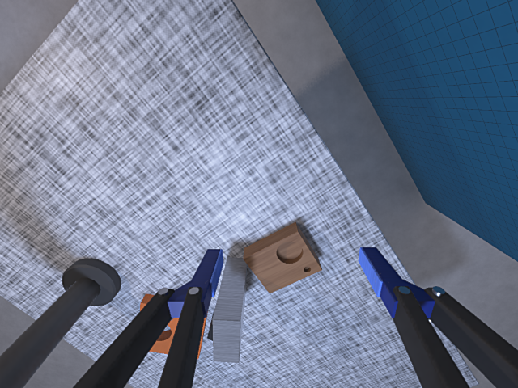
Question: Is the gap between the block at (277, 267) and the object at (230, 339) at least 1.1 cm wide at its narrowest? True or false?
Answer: False.

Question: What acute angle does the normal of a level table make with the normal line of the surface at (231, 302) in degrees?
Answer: 90 degrees.

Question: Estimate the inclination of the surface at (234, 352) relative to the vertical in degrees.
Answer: 89 degrees.

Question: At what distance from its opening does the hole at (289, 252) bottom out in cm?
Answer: 1.0 cm.

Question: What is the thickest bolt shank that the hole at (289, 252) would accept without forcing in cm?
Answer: 4.0 cm.

